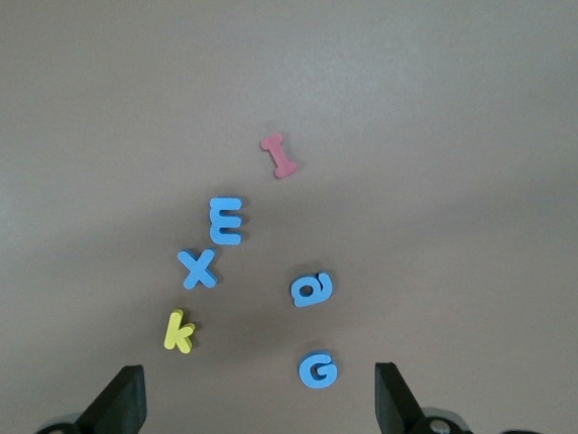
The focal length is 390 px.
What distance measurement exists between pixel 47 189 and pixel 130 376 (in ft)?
0.73

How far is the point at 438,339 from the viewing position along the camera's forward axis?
32.6 cm

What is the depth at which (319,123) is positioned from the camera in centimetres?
29.5

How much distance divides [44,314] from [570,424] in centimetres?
46.5

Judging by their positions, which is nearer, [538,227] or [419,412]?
[419,412]

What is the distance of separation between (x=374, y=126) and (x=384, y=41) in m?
0.06

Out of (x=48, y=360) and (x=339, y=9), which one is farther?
(x=48, y=360)

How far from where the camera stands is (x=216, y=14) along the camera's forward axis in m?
0.28

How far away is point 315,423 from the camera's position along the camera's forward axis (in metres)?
0.34

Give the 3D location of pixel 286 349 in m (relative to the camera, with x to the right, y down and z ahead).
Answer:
(-0.002, 0.112, 0.325)

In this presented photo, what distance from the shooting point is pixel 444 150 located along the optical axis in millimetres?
299

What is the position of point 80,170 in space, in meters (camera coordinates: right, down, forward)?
(-0.160, -0.036, 0.297)

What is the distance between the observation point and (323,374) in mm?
323

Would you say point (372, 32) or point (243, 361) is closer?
point (372, 32)

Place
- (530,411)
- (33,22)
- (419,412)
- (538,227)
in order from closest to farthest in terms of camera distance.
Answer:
(419,412), (33,22), (538,227), (530,411)

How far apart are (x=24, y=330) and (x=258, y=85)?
10.91 inches

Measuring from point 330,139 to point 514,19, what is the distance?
0.516 feet

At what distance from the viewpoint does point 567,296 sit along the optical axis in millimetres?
321

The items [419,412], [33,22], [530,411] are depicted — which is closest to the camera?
[419,412]

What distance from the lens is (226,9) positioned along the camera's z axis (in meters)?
0.28

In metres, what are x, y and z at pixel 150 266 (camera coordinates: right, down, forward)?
(-0.111, 0.040, 0.311)

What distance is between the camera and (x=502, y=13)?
0.930 ft

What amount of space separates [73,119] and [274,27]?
0.539 feet
